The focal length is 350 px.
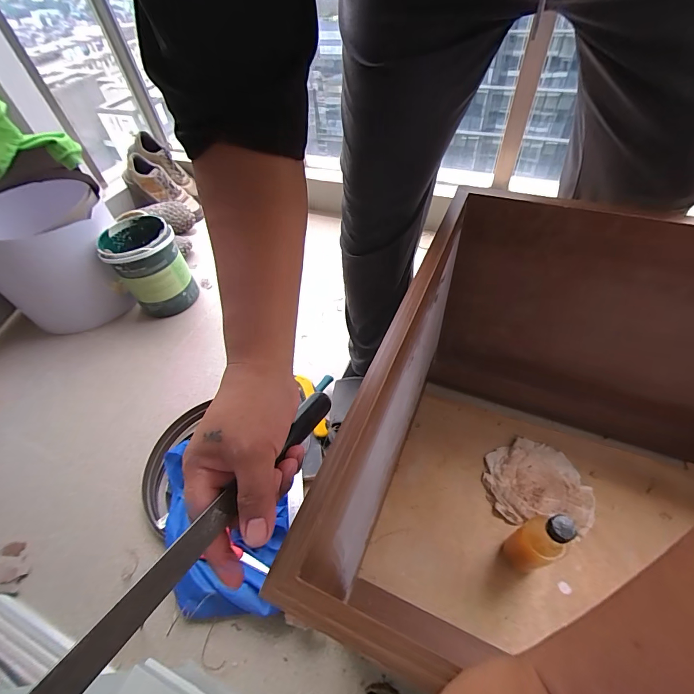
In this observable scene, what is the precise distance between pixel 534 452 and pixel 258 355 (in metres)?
0.62

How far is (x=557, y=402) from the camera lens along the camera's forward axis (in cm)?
71.6

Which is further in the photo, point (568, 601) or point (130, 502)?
point (130, 502)

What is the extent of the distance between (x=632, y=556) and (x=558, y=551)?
0.655 ft

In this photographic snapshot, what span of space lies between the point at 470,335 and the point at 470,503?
318 millimetres

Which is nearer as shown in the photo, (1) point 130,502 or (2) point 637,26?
(2) point 637,26

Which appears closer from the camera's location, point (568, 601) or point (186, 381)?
point (568, 601)

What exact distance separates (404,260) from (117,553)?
716 mm

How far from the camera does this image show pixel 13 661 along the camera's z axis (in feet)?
1.67

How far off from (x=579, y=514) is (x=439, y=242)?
534 millimetres

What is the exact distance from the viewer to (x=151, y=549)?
0.63 meters

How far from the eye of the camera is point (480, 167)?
38.92 inches

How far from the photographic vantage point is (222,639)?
544 mm

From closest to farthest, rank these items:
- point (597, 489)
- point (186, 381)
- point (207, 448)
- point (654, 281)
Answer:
1. point (207, 448)
2. point (654, 281)
3. point (597, 489)
4. point (186, 381)

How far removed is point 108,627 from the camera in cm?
17.2

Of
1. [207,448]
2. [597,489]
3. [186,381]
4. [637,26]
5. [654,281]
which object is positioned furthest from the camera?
[186,381]

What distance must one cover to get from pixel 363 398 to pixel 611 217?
1.403 feet

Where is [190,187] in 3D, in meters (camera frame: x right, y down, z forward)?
(-0.559, -0.570, 1.261)

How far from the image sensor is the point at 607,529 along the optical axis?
589 millimetres

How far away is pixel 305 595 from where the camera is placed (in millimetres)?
227

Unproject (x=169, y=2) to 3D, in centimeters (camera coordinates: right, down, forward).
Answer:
(-11.6, -22.5, 23.0)

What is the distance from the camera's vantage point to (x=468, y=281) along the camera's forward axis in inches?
24.12

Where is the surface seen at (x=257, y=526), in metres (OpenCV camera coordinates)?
(-0.060, 0.120, 0.235)
